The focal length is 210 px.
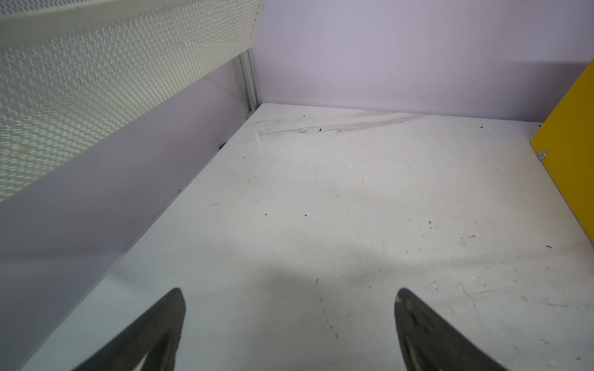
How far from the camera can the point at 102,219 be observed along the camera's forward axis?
0.236 meters

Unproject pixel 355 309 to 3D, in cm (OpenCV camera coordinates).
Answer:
(5.1, 9.5, 16.7)

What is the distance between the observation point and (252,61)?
42.7 cm

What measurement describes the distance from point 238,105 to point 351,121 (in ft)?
0.788

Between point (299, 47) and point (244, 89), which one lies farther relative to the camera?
point (244, 89)

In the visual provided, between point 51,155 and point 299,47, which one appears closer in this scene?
point 51,155

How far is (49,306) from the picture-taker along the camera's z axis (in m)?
0.203

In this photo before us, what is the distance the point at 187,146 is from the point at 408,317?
33.7 centimetres

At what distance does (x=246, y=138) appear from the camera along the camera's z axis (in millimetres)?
364

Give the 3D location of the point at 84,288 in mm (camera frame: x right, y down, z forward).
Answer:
(-226, 109, 228)

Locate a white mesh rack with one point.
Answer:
[96, 80]

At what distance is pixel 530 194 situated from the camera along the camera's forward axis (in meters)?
0.221

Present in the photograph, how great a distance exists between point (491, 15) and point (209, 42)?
1.224 ft

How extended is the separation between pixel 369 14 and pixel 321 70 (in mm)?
109

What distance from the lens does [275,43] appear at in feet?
1.295

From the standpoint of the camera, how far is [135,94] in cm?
13.0

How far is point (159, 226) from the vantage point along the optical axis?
0.821 feet

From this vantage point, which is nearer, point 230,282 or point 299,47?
point 230,282
